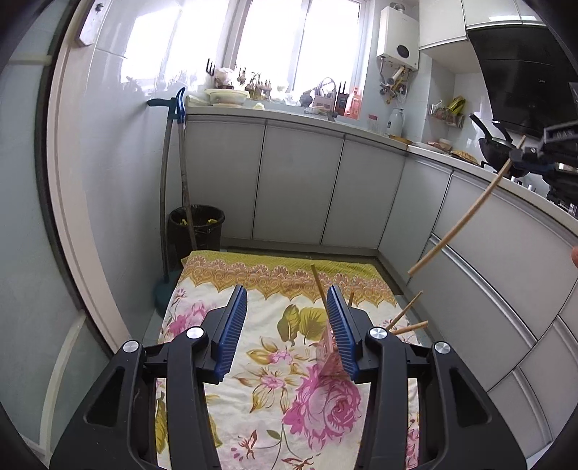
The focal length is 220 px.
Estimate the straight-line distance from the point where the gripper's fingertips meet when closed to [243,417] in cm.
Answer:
30.5

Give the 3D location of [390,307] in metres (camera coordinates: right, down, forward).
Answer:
(0.289, 0.202, 0.569)

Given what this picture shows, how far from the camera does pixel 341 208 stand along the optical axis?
1.24m

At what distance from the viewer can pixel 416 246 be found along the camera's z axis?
1031 millimetres

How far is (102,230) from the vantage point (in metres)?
0.41

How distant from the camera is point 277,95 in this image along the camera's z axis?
142.4 cm

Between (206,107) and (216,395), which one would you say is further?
(206,107)

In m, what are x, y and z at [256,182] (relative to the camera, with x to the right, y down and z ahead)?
(-0.166, -0.278, 1.108)

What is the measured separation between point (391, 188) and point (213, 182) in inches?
39.67

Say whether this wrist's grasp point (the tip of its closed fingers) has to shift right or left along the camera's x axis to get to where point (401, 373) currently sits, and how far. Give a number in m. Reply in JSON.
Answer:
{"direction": "right", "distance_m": 0.037}

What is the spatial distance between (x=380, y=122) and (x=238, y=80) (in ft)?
3.69

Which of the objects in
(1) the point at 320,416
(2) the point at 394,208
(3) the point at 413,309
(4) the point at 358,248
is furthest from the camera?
(4) the point at 358,248

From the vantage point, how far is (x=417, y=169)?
1.03 m

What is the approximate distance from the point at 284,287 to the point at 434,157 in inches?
36.85

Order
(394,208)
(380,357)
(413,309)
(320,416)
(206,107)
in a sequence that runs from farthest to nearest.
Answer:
(394,208), (413,309), (206,107), (320,416), (380,357)

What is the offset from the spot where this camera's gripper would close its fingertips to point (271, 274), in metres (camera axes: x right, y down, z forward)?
(-0.048, 0.072, 0.484)

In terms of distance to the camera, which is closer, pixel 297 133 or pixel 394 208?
pixel 297 133

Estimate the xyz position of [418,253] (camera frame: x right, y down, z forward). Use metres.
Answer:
(0.664, 0.086, 1.007)

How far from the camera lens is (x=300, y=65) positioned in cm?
138.2

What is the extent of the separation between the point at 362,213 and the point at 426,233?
1.369 ft

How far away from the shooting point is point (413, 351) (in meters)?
0.07

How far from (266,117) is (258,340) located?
93.9 cm

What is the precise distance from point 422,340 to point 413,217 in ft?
2.10

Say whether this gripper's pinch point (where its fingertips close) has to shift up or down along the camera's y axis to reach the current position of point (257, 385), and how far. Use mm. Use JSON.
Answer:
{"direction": "down", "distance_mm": 233}

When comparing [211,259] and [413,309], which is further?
[413,309]

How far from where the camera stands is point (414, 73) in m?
1.23

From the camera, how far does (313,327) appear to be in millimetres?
481
